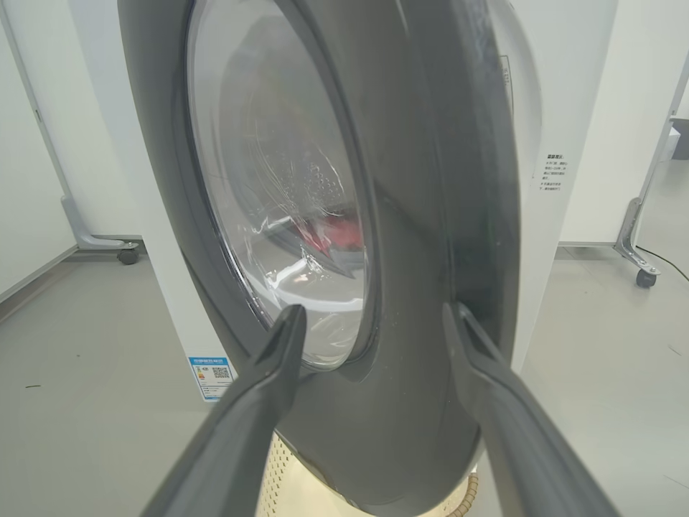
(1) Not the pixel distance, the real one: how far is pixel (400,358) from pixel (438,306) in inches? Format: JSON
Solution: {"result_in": 1.6}
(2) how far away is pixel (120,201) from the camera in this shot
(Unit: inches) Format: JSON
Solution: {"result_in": 45.2}
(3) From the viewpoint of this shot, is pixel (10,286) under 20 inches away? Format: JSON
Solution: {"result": false}
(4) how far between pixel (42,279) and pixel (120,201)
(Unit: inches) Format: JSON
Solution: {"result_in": 13.7}
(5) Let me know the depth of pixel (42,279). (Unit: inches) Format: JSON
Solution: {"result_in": 45.3}
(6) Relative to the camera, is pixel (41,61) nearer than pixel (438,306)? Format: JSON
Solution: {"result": false}
